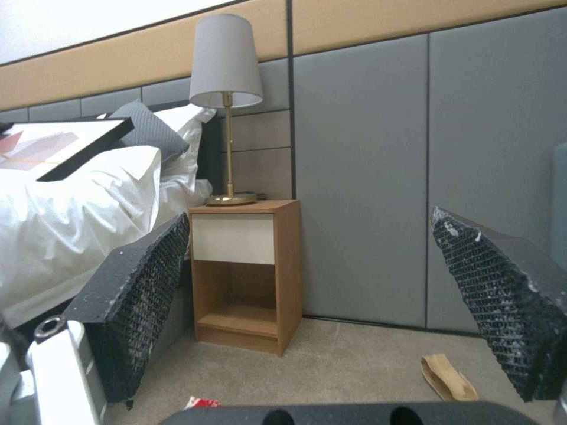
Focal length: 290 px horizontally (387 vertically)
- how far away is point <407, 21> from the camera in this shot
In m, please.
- 1.031 m.
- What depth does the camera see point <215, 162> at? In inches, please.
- 52.7 in.
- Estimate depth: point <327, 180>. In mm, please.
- 1209 mm.
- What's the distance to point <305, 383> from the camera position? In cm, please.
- 89.6 cm.
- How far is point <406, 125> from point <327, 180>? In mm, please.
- 339 mm.
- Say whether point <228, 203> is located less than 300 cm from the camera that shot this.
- Yep.
